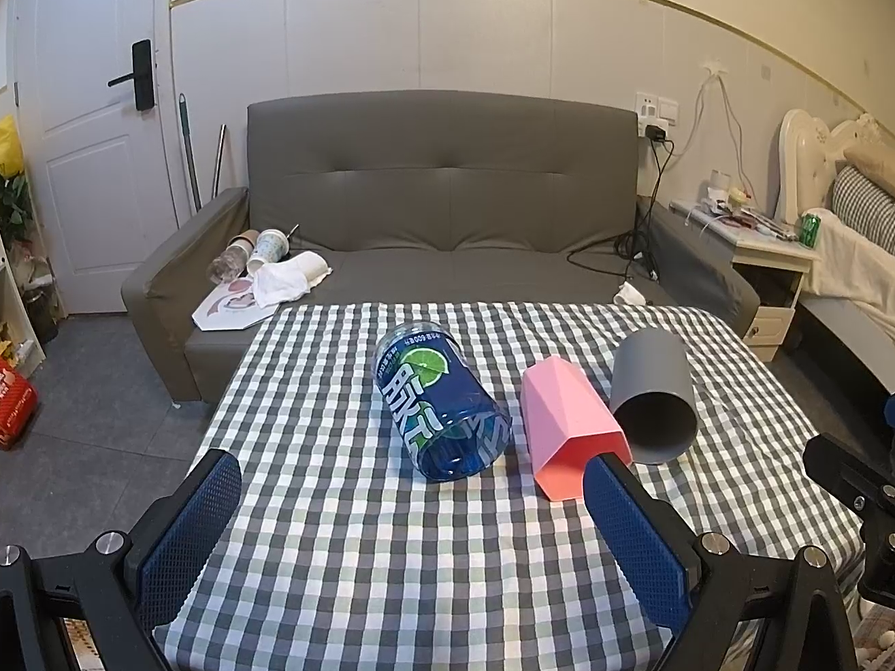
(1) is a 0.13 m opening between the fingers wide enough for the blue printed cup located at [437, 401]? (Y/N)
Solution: Y
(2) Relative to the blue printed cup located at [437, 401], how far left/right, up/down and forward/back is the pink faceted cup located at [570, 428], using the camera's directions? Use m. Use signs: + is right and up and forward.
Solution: [0.078, -0.015, -0.020]
